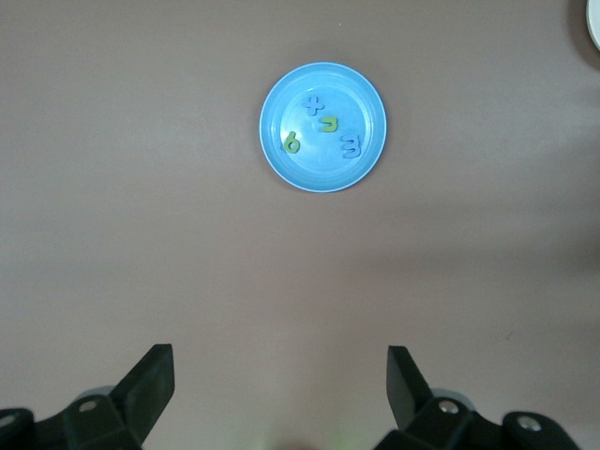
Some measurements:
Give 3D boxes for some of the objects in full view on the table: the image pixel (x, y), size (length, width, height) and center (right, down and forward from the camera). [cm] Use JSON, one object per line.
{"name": "blue plate", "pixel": [322, 126], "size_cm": [19.5, 19.5, 1.9], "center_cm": [3.6, -15.4, 58.6]}

